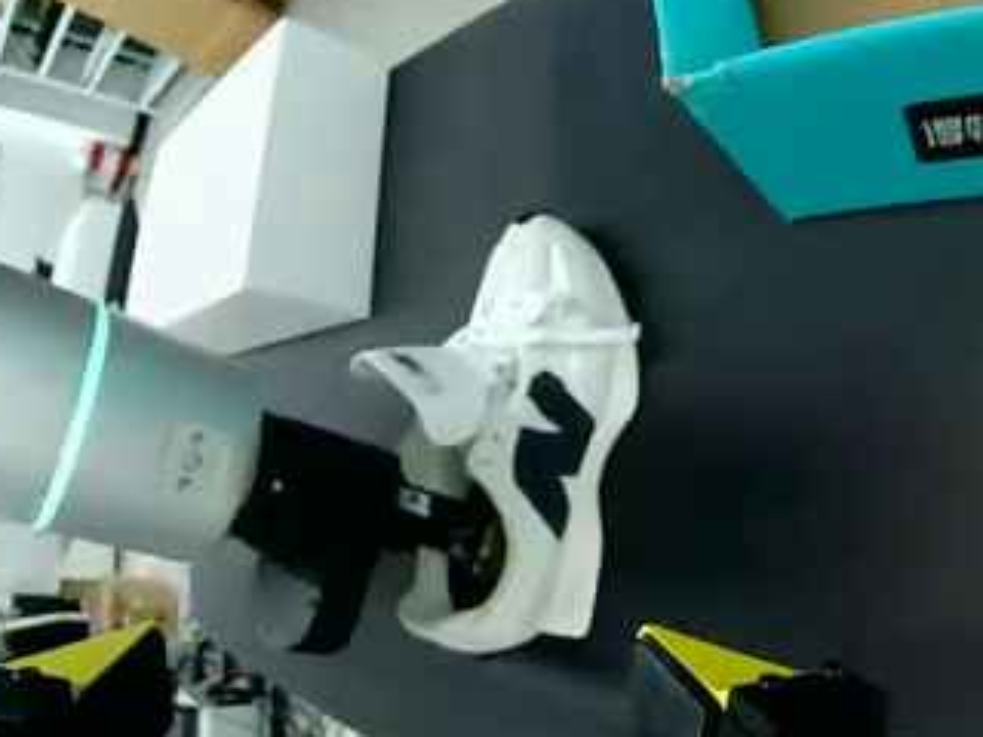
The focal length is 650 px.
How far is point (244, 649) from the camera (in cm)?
75.2
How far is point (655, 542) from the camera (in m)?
0.37
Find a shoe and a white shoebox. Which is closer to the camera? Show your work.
Shoe: pixel (526, 403), depth ≈ 37.5 cm
White shoebox: pixel (259, 213), depth ≈ 55.3 cm
Comparison: 37.5 < 55.3
Answer: shoe
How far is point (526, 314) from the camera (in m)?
0.38
